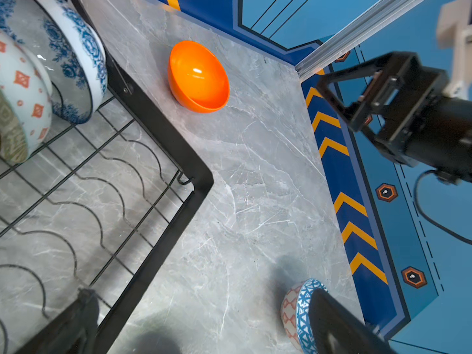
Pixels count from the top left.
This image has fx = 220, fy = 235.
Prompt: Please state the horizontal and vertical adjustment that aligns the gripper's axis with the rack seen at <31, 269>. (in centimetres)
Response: Left by 17.2cm and down by 8.6cm

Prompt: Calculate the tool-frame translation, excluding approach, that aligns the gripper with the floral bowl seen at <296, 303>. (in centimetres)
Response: Right by 14.6cm and down by 23.3cm

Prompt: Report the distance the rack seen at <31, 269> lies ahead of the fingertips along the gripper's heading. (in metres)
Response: 0.096m

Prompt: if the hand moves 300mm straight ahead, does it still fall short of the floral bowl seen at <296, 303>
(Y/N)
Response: N

